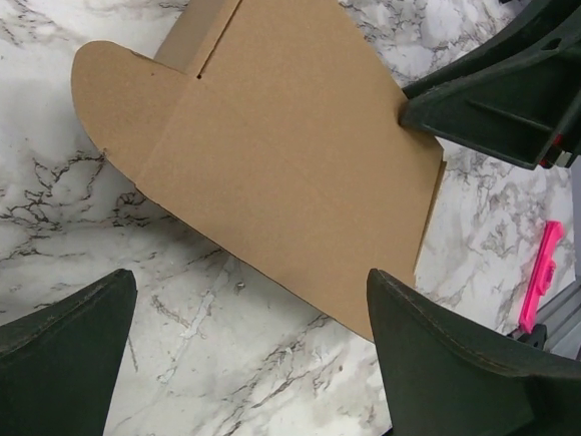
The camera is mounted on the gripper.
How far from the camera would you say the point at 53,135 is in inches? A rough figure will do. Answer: 7 in
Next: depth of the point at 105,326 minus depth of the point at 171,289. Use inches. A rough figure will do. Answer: -4 in
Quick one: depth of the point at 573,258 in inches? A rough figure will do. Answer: 27 in
